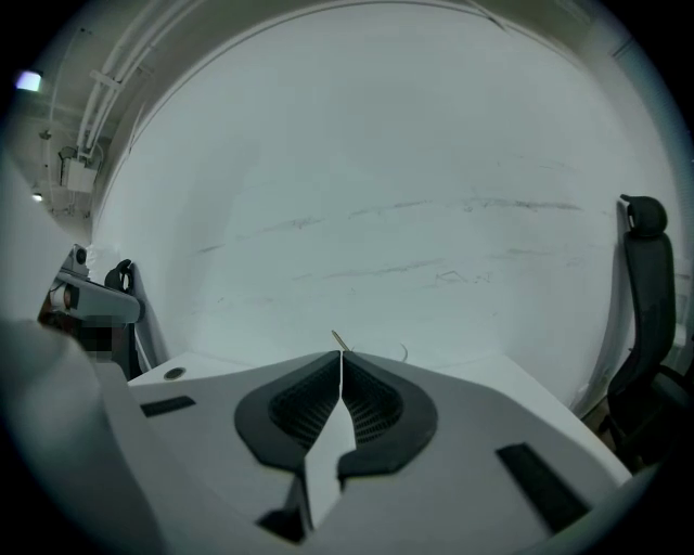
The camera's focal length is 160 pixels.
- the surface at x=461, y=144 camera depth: 22.9 centimeters.
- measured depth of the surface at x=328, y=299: 30.1 centimeters.
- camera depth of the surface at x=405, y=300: 27.8 centimeters.
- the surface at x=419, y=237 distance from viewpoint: 26.4 centimeters.
